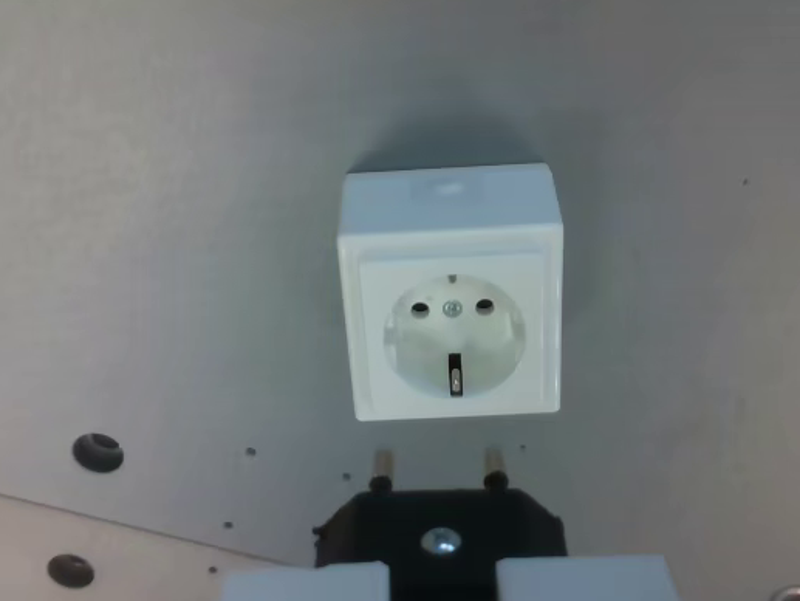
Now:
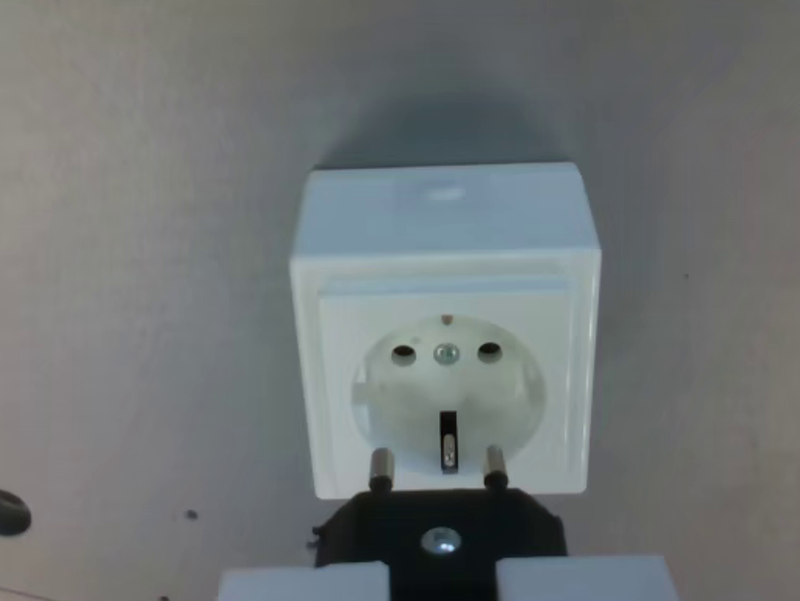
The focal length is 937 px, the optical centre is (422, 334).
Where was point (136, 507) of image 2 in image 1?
[207, 446]
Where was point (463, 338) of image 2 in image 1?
[464, 295]
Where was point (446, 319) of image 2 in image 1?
[452, 278]
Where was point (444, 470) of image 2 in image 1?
[452, 394]
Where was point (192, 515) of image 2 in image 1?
[251, 451]
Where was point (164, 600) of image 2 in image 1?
[229, 525]
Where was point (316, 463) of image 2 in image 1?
[356, 392]
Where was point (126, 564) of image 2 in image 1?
[197, 495]
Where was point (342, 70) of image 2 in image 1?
[369, 97]
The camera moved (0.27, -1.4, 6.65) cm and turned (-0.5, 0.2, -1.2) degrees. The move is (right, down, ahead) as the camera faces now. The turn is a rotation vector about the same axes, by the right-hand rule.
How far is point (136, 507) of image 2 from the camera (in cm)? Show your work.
In image 1: (207, 446)
Lens distortion: small
Without the rotation = (207, 446) rotated by (0.5, -0.2, 1.2) degrees = (202, 433)
Disparity in y = 433 - 507 = -74 px
Pixels from centre = 433 - 334 = 99 px
Depth = (focal length * move down - pixels from centre * move ahead) / disparity = (937 * (-1.4) - 99 * 6.65) / (-74) = (-1311.8 - 658.35) / (-74) = -1970.15 / (-74) = 26.6 cm
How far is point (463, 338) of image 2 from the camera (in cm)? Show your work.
In image 1: (464, 295)
Lens distortion: small
Without the rotation = (464, 295) rotated by (0.5, -0.2, 1.2) degrees = (462, 288)
Disparity in y = 288 - 338 = -50 px
Pixels from centre = 288 - 334 = -46 px
Depth = (focal length * move down - pixels from centre * move ahead) / disparity = (937 * (-1.4) - (-46) * 6.65) / (-50) = (-1311.8 - (-305.9)) / (-50) = -1005.9 / (-50) = 20.1 cm
